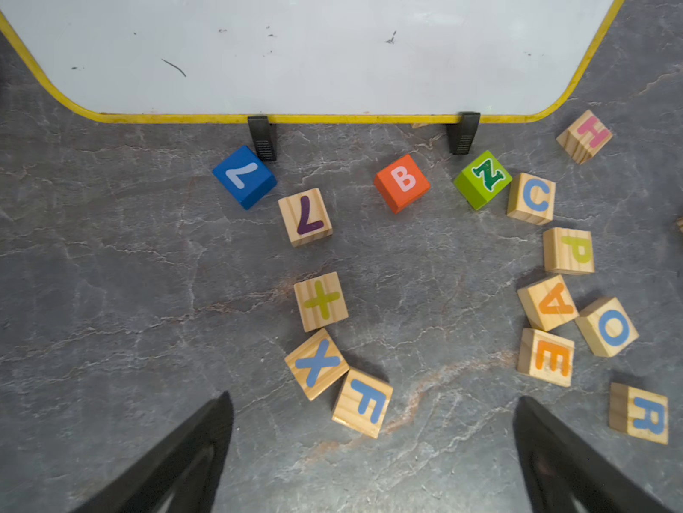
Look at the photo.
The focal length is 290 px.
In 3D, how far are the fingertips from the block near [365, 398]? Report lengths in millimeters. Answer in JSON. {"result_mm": 90}
